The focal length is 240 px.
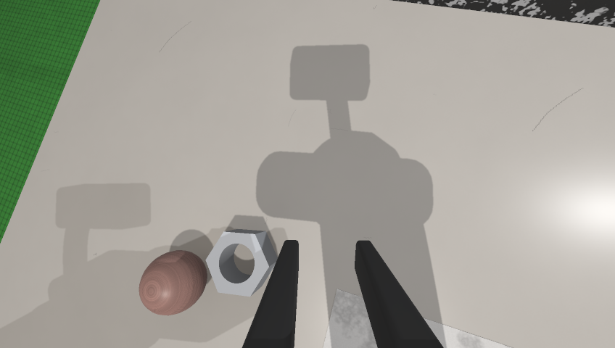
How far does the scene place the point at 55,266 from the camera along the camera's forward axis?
7.99 inches

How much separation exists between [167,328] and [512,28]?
12.84 inches

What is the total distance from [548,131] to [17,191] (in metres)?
2.189

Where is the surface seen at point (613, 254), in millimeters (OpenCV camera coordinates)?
(174, 46, 135)

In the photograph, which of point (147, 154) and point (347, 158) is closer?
point (347, 158)

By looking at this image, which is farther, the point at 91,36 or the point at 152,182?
the point at 91,36

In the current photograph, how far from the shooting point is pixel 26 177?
53.61 inches

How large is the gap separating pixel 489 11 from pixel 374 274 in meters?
0.382

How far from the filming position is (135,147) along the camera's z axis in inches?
8.05

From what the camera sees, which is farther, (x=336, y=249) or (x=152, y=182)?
(x=152, y=182)

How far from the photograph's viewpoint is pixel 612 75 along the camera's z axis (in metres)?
0.147

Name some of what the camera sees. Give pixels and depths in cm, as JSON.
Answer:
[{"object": "ball", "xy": [172, 283], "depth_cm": 14.3}, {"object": "nut", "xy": [228, 267], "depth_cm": 16.4}]

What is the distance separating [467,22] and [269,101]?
153 millimetres

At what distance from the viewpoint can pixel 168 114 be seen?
0.203 m

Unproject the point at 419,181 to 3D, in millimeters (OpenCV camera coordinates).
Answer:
(75, 5, 159)

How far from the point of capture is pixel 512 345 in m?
0.138

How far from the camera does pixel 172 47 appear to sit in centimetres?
21.2

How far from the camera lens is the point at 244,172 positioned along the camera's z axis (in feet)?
0.601
